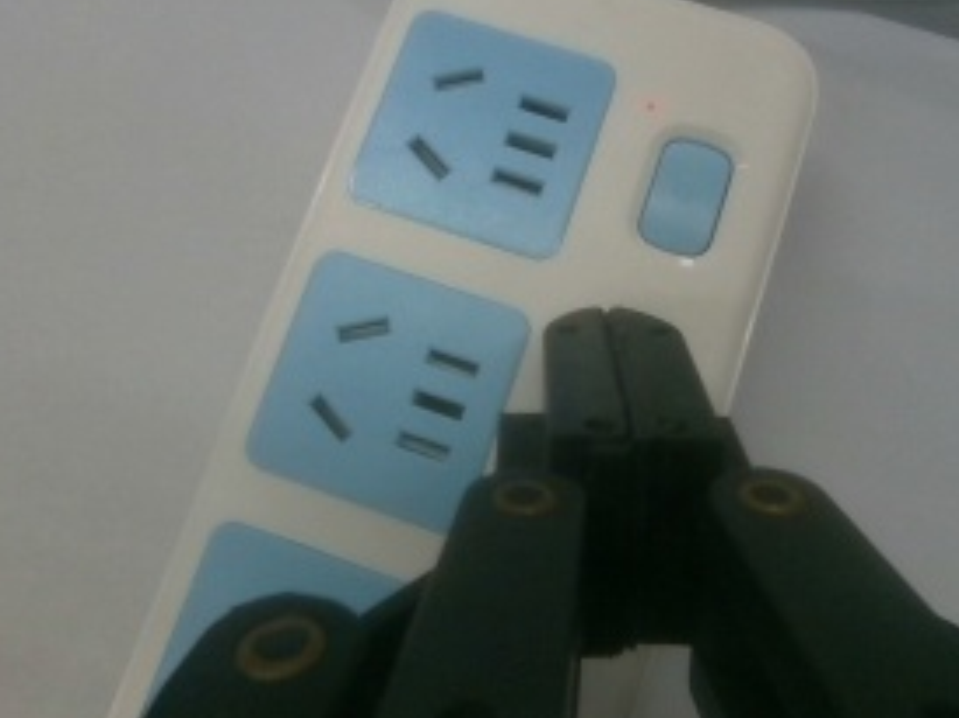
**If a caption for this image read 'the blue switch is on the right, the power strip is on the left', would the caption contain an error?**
no

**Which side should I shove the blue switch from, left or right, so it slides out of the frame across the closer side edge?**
left

